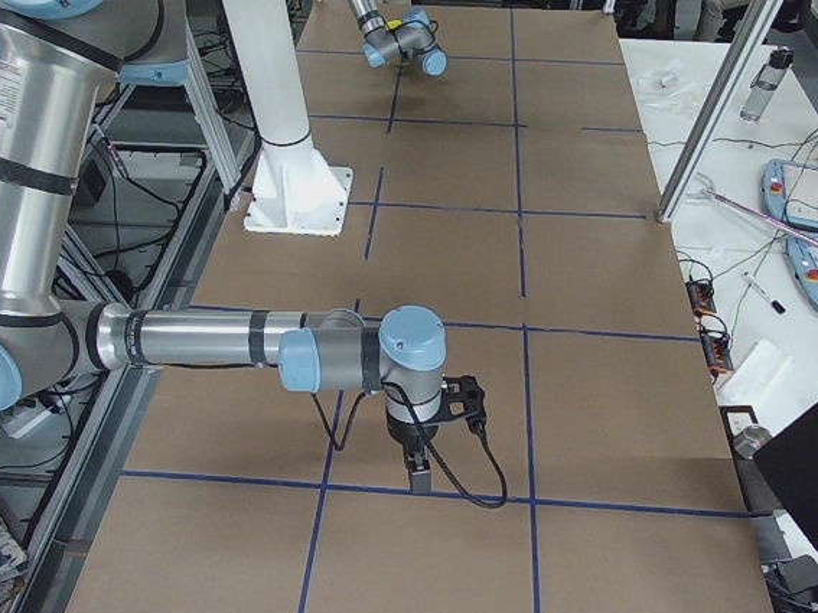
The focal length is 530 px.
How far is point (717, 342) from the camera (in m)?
1.289
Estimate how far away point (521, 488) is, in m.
1.021
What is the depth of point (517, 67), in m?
1.901
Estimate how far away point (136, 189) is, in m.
2.563
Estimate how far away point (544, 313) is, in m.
1.268
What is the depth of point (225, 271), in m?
1.338
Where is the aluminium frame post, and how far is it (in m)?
(749, 46), 1.046 m
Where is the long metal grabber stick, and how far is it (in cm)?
(704, 186), 168.8 cm
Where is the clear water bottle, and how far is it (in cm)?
(769, 75), 180.7 cm
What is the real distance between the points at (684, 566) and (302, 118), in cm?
122.3
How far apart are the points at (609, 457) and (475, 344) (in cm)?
37.2
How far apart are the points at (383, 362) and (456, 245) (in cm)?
83.8
